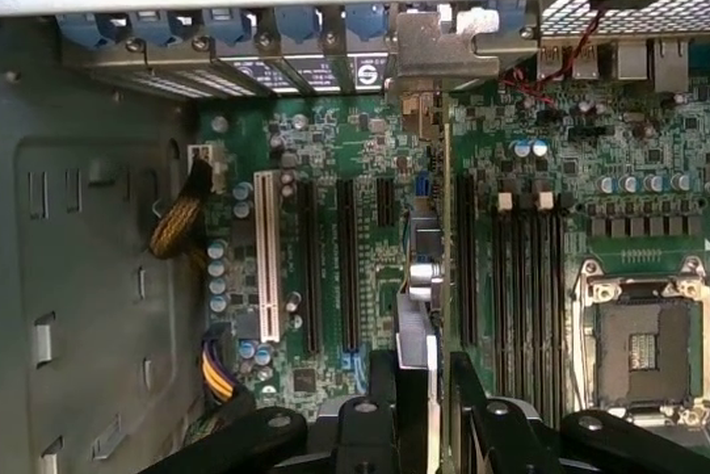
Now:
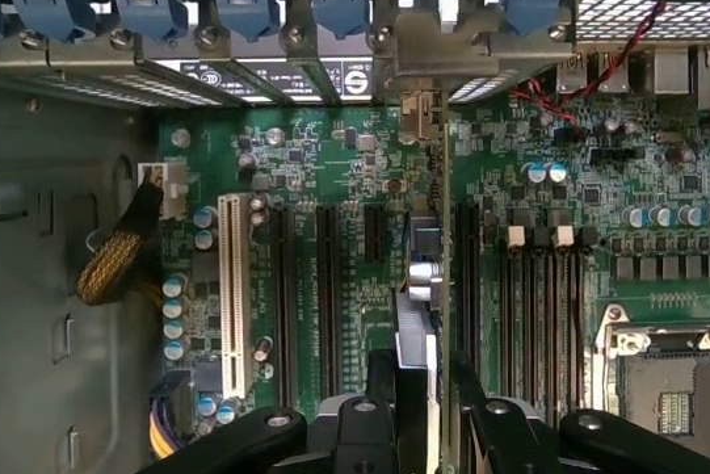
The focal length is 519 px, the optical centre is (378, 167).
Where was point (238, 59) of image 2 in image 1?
[286, 56]
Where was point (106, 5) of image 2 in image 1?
[189, 19]
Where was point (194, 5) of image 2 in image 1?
[254, 17]
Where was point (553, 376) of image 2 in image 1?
[539, 321]
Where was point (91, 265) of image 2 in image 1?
[162, 224]
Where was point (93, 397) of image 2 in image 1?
[159, 336]
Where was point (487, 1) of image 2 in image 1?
[473, 10]
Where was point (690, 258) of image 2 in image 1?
[654, 219]
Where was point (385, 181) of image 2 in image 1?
[393, 158]
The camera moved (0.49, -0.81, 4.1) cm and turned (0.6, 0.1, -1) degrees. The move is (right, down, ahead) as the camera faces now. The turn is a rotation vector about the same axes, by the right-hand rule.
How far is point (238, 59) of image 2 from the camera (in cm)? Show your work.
In image 1: (286, 56)
Lens distortion: small
Corrected for the turn = (286, 56) rotated by (-0.6, -0.1, 1) degrees = (287, 60)
Parallax in x = 287 - 238 = 49 px
Pixels from centre = 287 - 378 = -91 px
Depth = (focal length * move right - pixels from centre * move ahead) / parallax = (519 * 0.49 - (-91) * 4.1) / 49 = (254.31 - (-373.1)) / 49 = 627.41 / 49 = 12.8 cm
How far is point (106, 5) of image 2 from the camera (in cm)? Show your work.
In image 1: (189, 19)
Lens distortion: small
Corrected for the turn = (189, 19) rotated by (-0.6, -0.1, 1) degrees = (191, 21)
Parallax in x = 191 - 106 = 85 px
Pixels from centre = 191 - 378 = -187 px
Depth = (focal length * move right - pixels from centre * move ahead) / parallax = (519 * 0.49 - (-187) * 4.1) / 85 = (254.31 - (-766.7)) / 85 = 1021.01 / 85 = 12.0 cm
